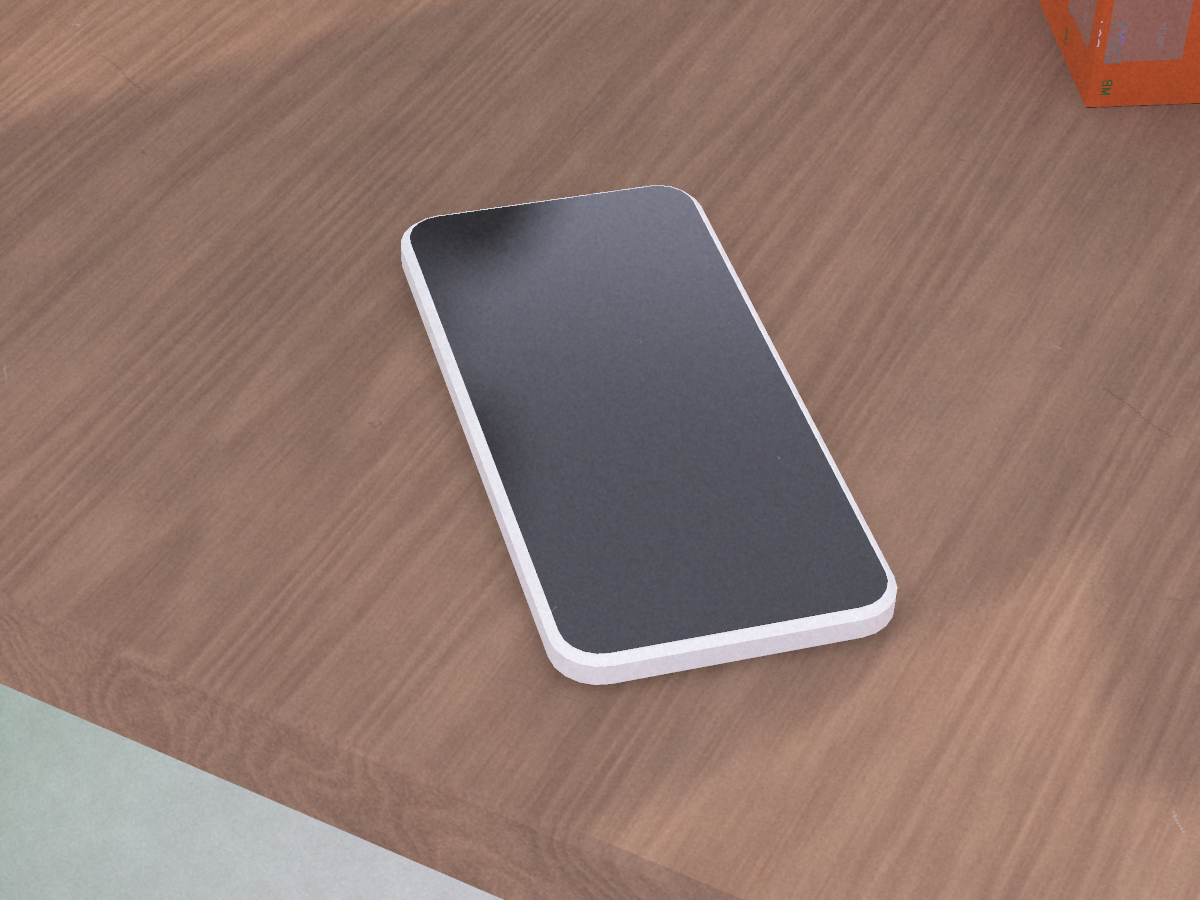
Find the depth of pixel (898, 747). In millimetres, please. Format: JSON
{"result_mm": 509}
Say the depth of the phone at (640, 437). In millimetres, please. Format: JSON
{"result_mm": 561}
Range to pixel (469, 391), in millimetres? Format: JSON
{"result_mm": 571}
